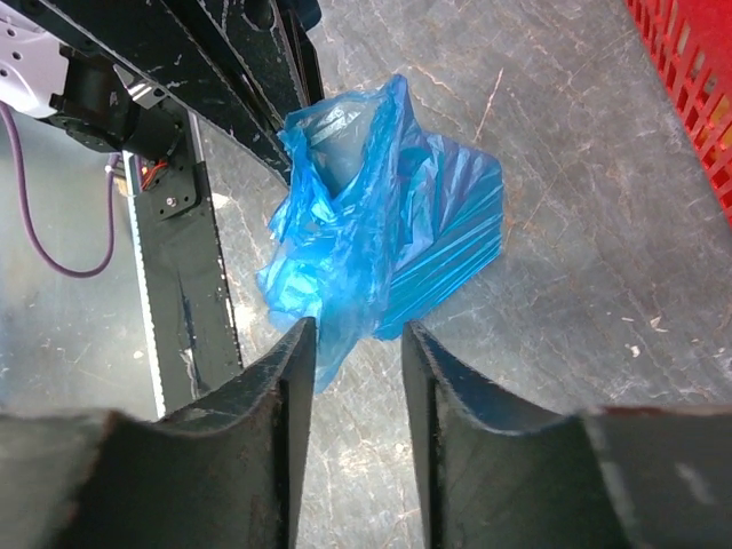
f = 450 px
For this image, determine the depth of the point at (689, 47). Roughly is fine. Spell it out. -> two hundred forty-eight millimetres
distance the point at (678, 92) and the point at (261, 507)
Roughly is fine. Spell it out. -> three hundred fifty-five millimetres
What distance is there between the point at (689, 47) and the point at (84, 148)? Roughly is fine. Spell it out. -> six hundred eighty-eight millimetres
Work out how far the point at (518, 189) is from the camera's viewpoint. Roughly is fine. Spell it out. -> three hundred seventy-three millimetres
What is the distance between the point at (518, 189) and the point at (143, 120), measured point to point? Roughly is fine. Spell it out. -> four hundred two millimetres
camera to the point at (119, 263) distance pls
Roughly is fine. Spell it out. -> five hundred sixty-five millimetres
What's the depth to the point at (84, 148)? Roughly is fine. Spell it out. -> six hundred twenty-three millimetres
How much greater is the camera distance to the point at (143, 120) than to the point at (261, 507)? Roughly is fine. Spell it out. -> four hundred eighteen millimetres
